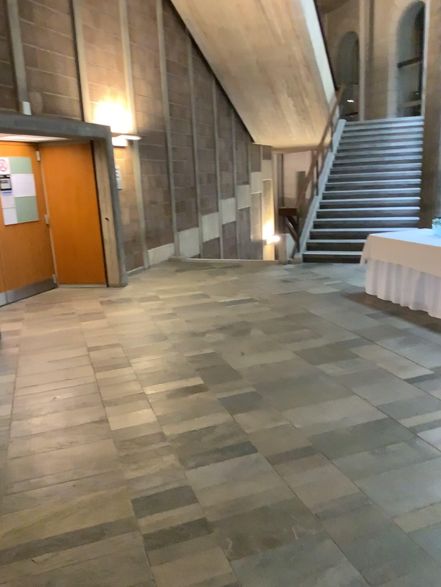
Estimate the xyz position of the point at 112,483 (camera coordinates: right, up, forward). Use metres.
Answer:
(-0.56, -1.00, 2.54)

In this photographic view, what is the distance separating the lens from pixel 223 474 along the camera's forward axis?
2.57 m

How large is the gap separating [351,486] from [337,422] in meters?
0.64

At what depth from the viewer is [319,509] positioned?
2.28 metres

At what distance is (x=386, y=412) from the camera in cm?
313

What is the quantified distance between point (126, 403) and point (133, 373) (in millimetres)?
533

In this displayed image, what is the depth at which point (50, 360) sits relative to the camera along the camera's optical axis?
4324 millimetres

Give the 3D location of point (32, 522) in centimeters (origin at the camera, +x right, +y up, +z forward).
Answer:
(-88, -108, 228)

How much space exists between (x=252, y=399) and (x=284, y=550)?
1.42 meters

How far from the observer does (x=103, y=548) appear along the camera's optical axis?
2.10 meters

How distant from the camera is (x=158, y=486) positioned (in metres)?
2.50

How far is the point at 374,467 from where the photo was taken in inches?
101

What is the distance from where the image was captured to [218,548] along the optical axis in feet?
6.78

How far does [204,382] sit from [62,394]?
105cm

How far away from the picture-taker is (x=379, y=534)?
211 centimetres

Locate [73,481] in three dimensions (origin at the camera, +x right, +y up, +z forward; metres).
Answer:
(-0.77, -1.00, 2.57)

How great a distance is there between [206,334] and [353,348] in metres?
1.42
